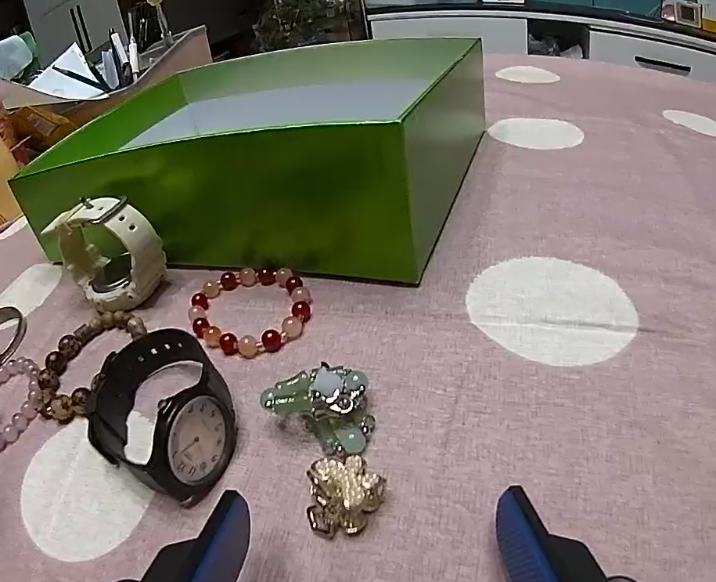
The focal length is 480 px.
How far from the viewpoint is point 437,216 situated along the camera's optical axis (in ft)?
0.73

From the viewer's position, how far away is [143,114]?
372 millimetres

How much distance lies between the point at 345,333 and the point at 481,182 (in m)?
0.14

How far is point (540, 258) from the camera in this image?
213 mm

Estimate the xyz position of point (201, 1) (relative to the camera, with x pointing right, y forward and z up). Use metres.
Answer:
(-1.129, 2.932, 2.153)

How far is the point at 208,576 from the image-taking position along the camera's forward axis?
0.265 ft

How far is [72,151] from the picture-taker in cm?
31.0

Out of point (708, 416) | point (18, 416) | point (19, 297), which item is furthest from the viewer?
point (19, 297)

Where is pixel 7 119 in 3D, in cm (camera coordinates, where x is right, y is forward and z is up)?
(-42.6, 45.0, 23.2)

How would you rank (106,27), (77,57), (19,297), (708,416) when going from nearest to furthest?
1. (708,416)
2. (19,297)
3. (77,57)
4. (106,27)

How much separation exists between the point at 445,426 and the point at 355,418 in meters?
0.03

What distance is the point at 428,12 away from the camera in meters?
1.61

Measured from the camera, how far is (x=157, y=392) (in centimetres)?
18.3

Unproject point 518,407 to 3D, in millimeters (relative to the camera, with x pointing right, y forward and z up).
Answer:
(53, 151, -38)

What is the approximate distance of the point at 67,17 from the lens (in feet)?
7.22

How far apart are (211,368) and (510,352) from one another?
107mm

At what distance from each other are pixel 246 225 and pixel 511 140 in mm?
210

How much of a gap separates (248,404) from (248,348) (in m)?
0.03

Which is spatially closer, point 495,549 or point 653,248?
point 495,549

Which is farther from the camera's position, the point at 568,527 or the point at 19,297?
the point at 19,297

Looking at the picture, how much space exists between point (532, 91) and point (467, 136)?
0.682 feet

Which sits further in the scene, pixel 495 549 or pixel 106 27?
pixel 106 27

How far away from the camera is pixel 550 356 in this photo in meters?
0.17
